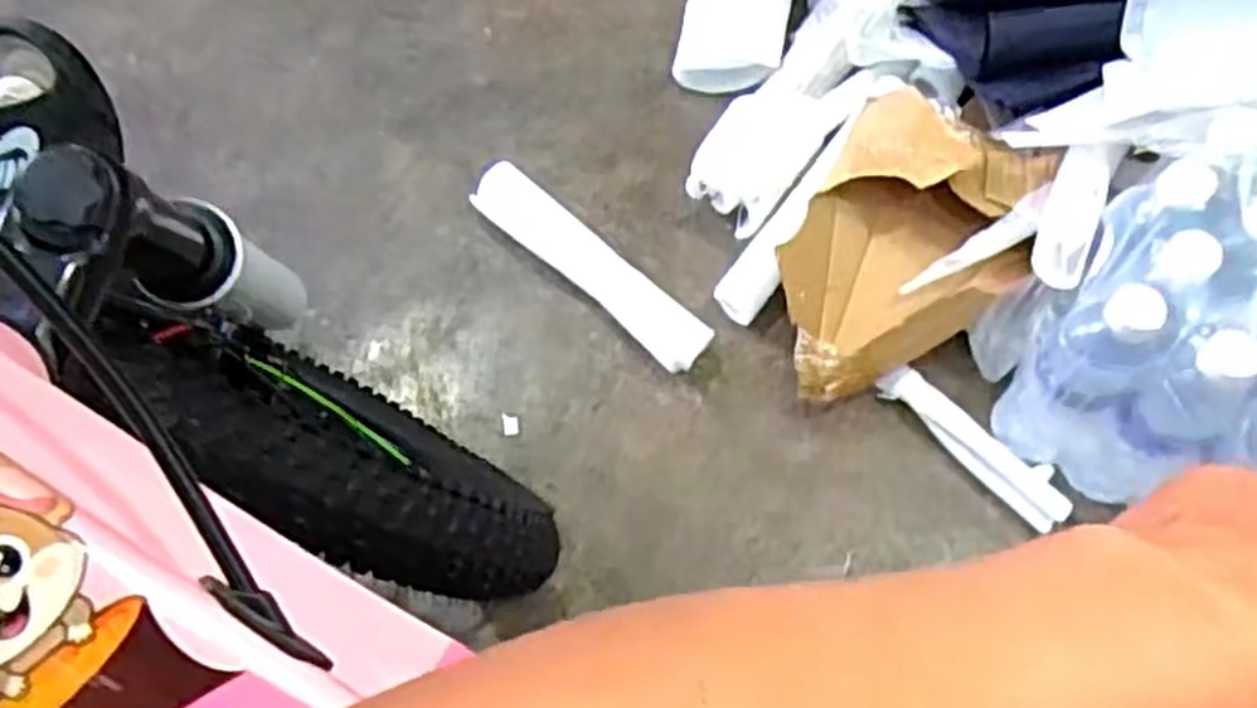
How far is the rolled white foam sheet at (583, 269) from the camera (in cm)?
88.7
